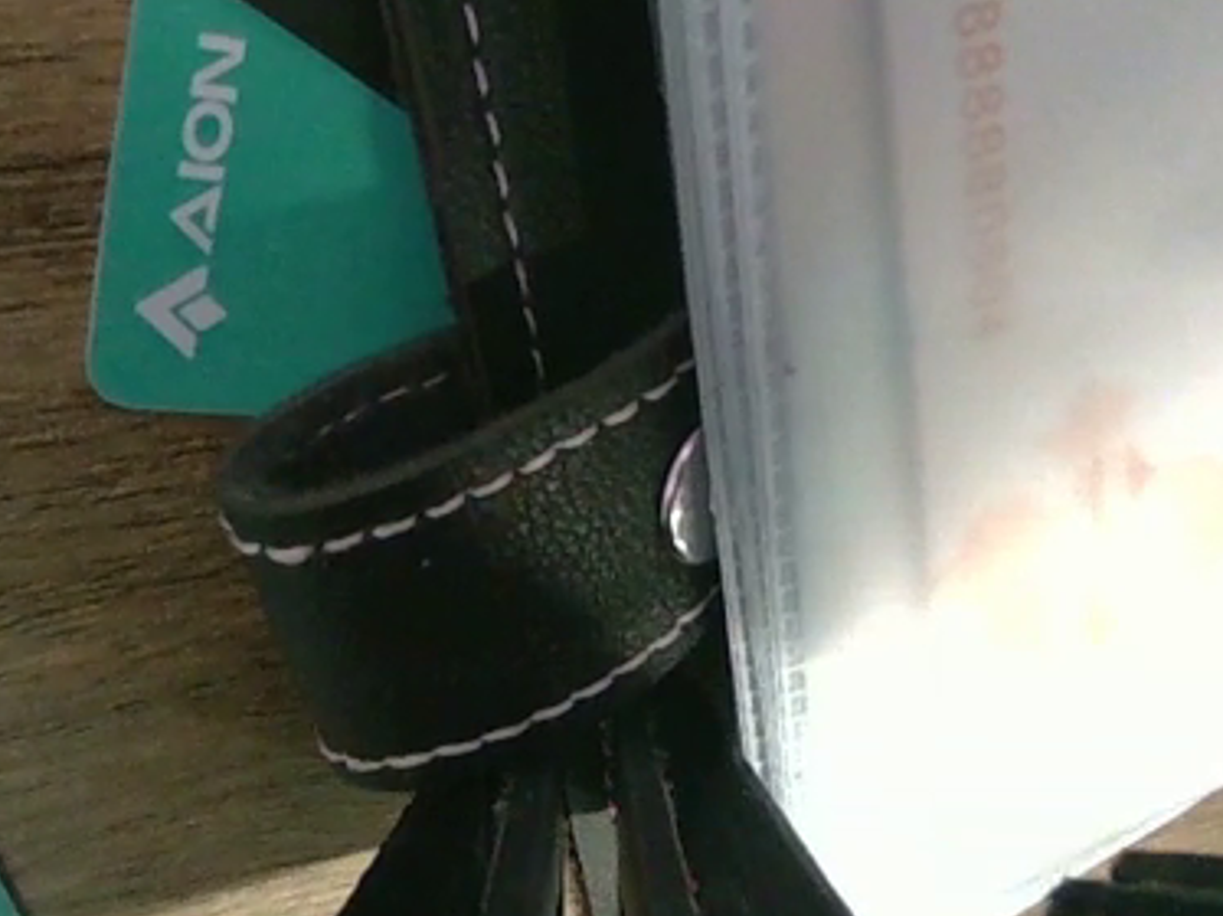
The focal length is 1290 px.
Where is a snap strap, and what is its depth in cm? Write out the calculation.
Pixel: (479, 580)
Opposite edges: (266, 603), (676, 491)
Span in the image = sqrt((676 - 266)**2 + (603 - 491)**2) = 425 px
Actual span ~ 2.4 cm
Distance = focal length * actual span / span in the image = 1290 * 2.4 / 425 = 7.3 cm
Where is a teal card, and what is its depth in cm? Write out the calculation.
Pixel: (266, 253)
Opposite edges: (260, 411), (297, 40)
Span in the image = sqrt((297 - 260)**2 + (411 - 40)**2) = 373 px
Actual span ~ 2.2 cm
Distance = focal length * actual span / span in the image = 1290 * 2.2 / 373 = 7.6 cm
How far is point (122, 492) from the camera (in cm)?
7.7
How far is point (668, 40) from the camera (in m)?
0.062
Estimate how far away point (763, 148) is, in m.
0.064
